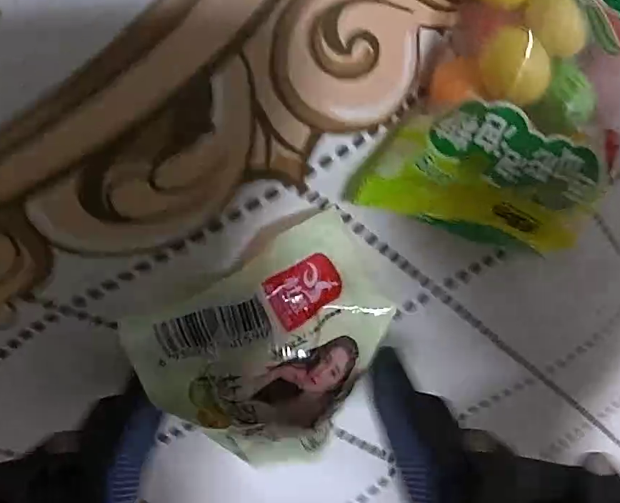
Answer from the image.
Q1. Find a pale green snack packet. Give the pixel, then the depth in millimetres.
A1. (258, 364), 91mm

